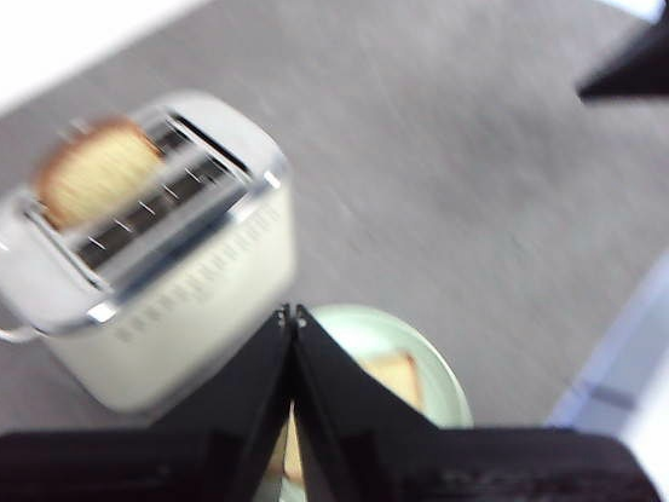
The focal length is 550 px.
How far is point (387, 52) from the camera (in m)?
0.844
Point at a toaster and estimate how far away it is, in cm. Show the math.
Position in the image: (143, 296)
Endpoints: (41, 339), (278, 147)
Size in pixels = √((278 - 41)² + (339 - 147)²) = 305 px
True size ≈ 23.9 cm
Depth = focal length × true size / size in pixels = 550 × 23.9 / 305 = 43.1 cm
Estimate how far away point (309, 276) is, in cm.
60.9
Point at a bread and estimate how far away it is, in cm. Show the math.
Position in the image: (103, 168)
Endpoints: (44, 206), (147, 137)
Size in pixels = √((147 - 44)² + (206 - 137)²) = 124 px
True size ≈ 9.8 cm
Depth = focal length × true size / size in pixels = 550 × 9.8 / 124 = 43.5 cm
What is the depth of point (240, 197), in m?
0.448
